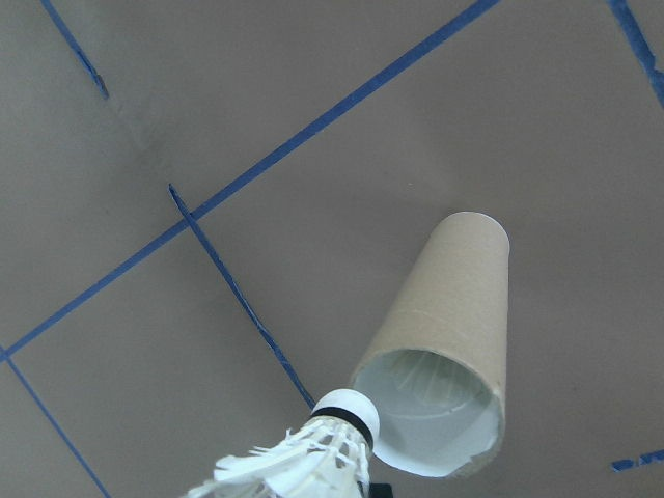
Looking through the camera, pixel column 640, row 349 is about twenty-seven centimetres away.
From where the picture was taken, pixel column 83, row 209 is about thirty-six centimetres away.
Straight-line distance, pixel column 248, row 414 to pixel column 652, row 479: twenty-six centimetres.
From the lens, pixel column 270, row 387 is about thirty-five centimetres away.
The depth of pixel column 584, row 381 is twenty-eight centimetres.
